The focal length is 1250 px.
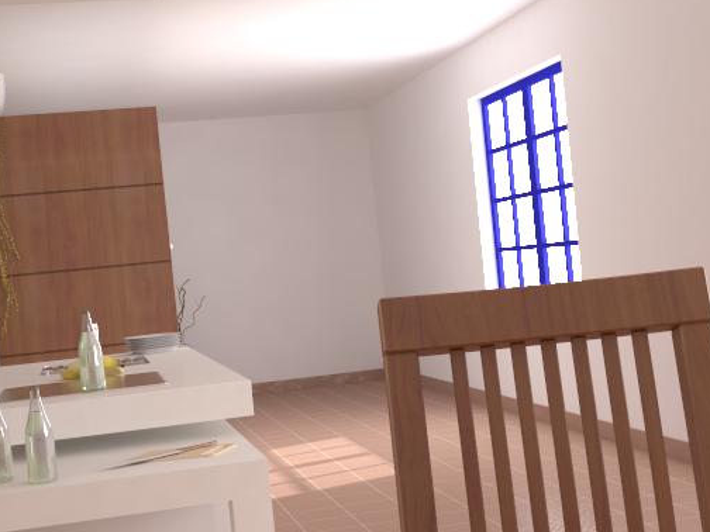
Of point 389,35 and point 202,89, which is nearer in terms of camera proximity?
point 389,35

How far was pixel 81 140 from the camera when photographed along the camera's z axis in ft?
20.9

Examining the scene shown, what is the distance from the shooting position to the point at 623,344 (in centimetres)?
649

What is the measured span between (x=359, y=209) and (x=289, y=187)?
0.68 metres

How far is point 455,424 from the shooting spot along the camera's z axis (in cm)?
800

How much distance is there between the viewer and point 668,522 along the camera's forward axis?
1.22 meters

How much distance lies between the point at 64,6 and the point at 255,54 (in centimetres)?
203

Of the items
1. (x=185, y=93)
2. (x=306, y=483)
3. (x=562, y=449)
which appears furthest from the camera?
(x=185, y=93)

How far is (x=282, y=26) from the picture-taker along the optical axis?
7236 millimetres

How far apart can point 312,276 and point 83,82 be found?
3.49 meters

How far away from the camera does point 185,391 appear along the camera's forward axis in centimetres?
347

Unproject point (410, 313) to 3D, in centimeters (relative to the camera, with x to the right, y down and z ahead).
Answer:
(6, 5, 124)

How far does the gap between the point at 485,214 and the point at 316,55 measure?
1.59 meters

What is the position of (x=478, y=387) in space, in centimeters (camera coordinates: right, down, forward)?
(89, 88, 902)

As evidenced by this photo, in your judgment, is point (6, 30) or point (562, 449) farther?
point (6, 30)

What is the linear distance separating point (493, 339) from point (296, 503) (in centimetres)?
475

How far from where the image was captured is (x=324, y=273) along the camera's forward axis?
1144 cm

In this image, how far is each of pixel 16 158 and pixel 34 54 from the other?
1293 millimetres

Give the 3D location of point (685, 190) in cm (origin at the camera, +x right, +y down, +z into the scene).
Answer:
(151, -34, 567)

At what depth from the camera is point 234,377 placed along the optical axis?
3641mm

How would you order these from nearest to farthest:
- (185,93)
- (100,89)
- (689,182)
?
(689,182), (100,89), (185,93)

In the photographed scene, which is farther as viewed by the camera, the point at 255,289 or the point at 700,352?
the point at 255,289

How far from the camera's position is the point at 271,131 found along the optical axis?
11355mm
